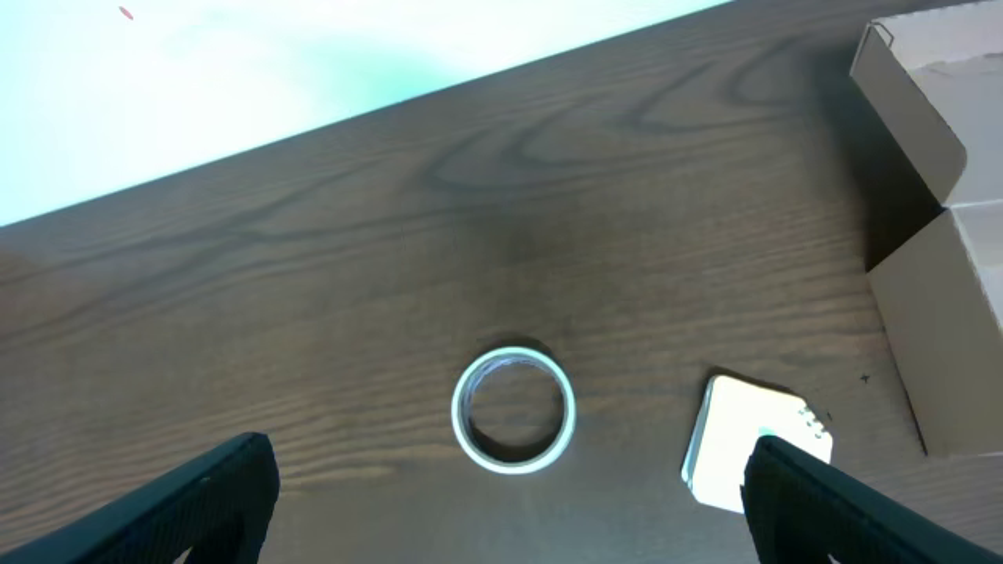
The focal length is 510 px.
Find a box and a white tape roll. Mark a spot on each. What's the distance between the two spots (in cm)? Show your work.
Box: at (928, 63), depth ≈ 35.8 cm
White tape roll: at (510, 354), depth ≈ 38.7 cm
Offset across the image ≈ 36.4 cm
Depth offset = 38.7 - 35.8 = 2.9 cm
Distance = √(offset across the image² + depth offset²) = √(36.4² + 2.9²) = 36.5 cm
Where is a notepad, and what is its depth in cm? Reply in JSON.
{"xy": [746, 412], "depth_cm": 34.6}
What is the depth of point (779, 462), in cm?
8.4
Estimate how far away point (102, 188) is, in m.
0.54
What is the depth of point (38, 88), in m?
0.42
